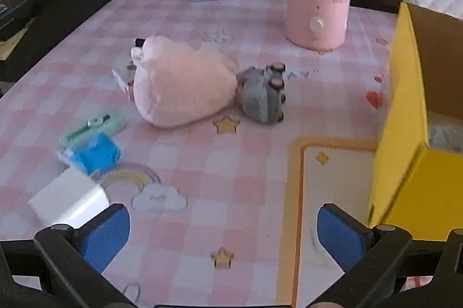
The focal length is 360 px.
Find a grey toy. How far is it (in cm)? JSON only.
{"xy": [263, 93], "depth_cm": 32.4}
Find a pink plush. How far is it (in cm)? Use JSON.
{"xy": [182, 82], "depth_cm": 30.9}
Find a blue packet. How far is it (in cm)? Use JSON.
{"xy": [93, 155], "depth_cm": 29.3}
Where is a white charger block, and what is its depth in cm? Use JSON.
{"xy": [69, 200], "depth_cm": 24.7}
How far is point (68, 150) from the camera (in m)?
0.30
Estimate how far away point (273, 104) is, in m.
0.33
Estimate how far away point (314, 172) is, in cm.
29.8
